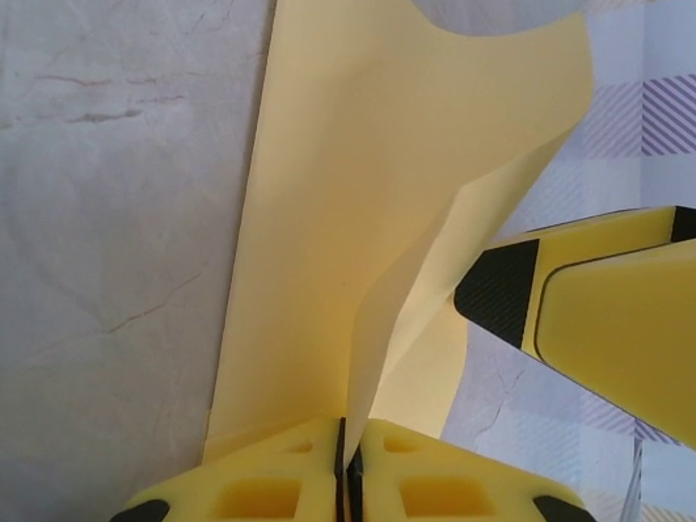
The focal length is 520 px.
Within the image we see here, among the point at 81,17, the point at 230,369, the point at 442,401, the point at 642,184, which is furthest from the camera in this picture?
the point at 642,184

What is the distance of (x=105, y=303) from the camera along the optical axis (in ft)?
0.22

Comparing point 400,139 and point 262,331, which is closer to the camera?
point 262,331

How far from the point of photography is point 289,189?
0.306 ft

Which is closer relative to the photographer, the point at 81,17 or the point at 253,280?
the point at 81,17

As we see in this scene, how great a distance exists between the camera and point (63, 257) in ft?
0.20

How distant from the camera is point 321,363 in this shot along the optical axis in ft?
0.34

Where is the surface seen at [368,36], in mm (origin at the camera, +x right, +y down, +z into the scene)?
(5, -49, 111)

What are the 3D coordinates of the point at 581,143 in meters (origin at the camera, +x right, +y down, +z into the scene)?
(0.137, -0.069, 0.300)

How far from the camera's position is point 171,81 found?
7.4 cm

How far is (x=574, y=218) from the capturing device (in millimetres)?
292

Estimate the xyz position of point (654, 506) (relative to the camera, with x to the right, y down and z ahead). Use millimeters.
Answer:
(366, 293, 616)

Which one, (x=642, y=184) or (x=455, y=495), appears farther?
(x=642, y=184)

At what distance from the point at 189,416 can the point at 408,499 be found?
35 millimetres

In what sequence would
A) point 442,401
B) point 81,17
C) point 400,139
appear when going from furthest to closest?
1. point 442,401
2. point 400,139
3. point 81,17

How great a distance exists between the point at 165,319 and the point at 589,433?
1.166 ft

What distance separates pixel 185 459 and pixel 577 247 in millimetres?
105

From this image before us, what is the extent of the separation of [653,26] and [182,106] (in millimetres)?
646

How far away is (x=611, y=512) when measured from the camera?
0.46 meters

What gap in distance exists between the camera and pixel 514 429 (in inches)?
8.47

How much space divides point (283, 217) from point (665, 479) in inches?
27.38

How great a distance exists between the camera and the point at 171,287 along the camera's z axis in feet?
0.25
